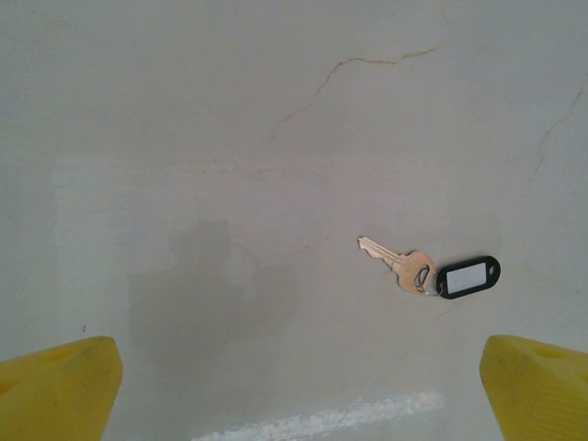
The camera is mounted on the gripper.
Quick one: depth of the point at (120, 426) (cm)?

17.6 cm.

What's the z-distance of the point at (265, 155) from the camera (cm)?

20.1 cm.

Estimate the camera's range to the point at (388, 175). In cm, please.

21.9 cm.

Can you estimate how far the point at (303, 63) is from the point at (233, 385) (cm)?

18.3 cm.

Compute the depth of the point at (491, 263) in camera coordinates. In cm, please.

23.0 cm.

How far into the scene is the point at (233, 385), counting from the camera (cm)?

19.0 cm.

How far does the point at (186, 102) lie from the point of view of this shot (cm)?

19.2 cm.

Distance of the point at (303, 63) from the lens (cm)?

20.9 cm.

